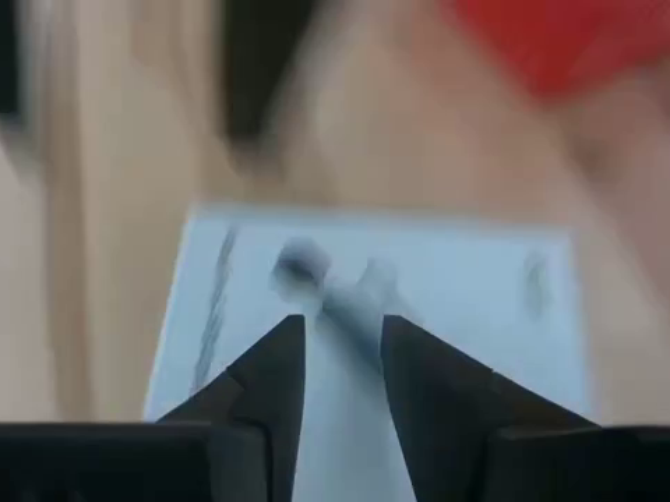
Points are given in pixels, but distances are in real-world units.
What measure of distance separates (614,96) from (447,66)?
6.7cm

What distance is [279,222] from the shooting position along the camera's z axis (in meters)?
0.162

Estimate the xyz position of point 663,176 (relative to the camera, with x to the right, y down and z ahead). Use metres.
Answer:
(0.120, -0.027, 0.174)

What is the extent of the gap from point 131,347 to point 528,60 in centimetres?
18.0

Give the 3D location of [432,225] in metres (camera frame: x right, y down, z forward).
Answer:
(0.034, -0.009, 0.163)

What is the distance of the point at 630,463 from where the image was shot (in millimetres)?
38

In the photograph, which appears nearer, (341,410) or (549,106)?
(341,410)

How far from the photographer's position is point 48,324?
14.4 centimetres

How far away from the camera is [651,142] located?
18.0 centimetres

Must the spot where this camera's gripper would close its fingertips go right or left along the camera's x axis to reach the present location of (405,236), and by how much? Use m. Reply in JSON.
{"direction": "right", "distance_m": 0.022}

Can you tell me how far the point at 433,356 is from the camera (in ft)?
0.272

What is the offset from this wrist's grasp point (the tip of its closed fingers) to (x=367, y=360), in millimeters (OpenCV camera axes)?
(7, 14, 29)

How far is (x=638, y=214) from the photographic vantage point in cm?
16.7

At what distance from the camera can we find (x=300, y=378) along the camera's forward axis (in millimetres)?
86

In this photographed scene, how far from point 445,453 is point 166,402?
94 millimetres

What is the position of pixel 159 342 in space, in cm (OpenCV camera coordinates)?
(-5.7, 3.0, 14.2)

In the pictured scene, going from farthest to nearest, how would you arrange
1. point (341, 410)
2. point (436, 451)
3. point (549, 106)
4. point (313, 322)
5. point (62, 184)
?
point (549, 106) → point (62, 184) → point (313, 322) → point (341, 410) → point (436, 451)

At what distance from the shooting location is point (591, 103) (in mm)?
188

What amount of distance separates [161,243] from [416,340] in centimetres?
10.5

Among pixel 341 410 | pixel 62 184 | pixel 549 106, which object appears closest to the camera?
pixel 341 410

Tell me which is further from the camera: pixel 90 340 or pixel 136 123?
pixel 136 123

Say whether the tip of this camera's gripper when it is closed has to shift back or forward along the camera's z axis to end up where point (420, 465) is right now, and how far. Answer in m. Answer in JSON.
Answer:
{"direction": "back", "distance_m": 0.027}

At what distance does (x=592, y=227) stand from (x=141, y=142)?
0.561 ft

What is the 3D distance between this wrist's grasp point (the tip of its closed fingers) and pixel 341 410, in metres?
0.029

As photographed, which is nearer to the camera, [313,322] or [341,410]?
[341,410]

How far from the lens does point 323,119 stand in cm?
18.3
